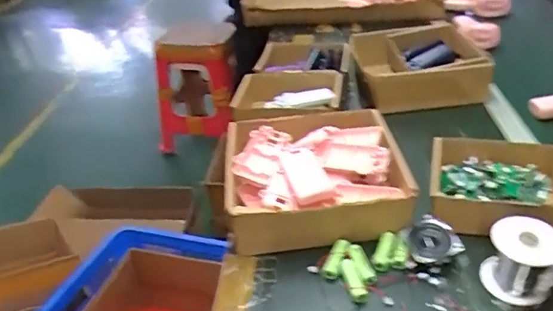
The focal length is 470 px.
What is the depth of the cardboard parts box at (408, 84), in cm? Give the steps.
Edge pixels: (360, 75), (492, 58)
Actual size ~ 24.9 cm
Size in pixels = sqrt((492 - 360)**2 + (75 - 58)**2) = 133 px
Depth = focal length * actual size / size in pixels = 470 * 24.9 / 133 = 88.0 cm
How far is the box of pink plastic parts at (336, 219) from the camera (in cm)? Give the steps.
Edge pixels: (223, 190), (419, 189)
Actual size ~ 25.6 cm
Size in pixels = sqrt((419 - 223)**2 + (190 - 189)**2) = 196 px
Depth = focal length * actual size / size in pixels = 470 * 25.6 / 196 = 61.4 cm
